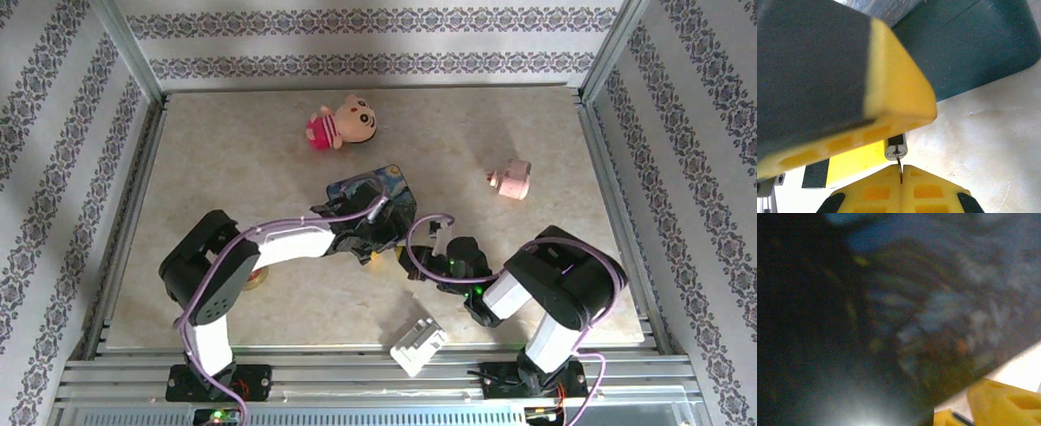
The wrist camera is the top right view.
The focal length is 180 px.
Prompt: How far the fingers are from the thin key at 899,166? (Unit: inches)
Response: 0.3 in

